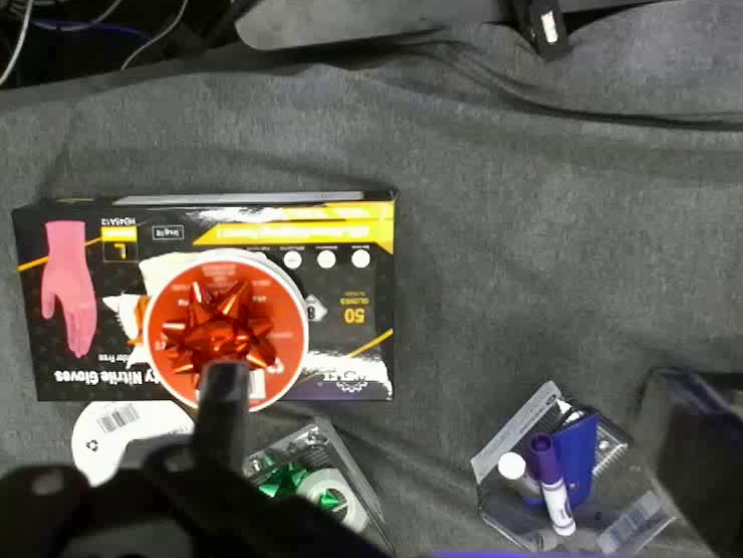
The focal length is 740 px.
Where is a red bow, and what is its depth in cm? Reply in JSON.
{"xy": [218, 330], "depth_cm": 42.8}
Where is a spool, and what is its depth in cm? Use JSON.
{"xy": [282, 295], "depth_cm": 43.3}
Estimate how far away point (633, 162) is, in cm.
47.9
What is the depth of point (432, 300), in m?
0.516
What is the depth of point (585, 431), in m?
0.456
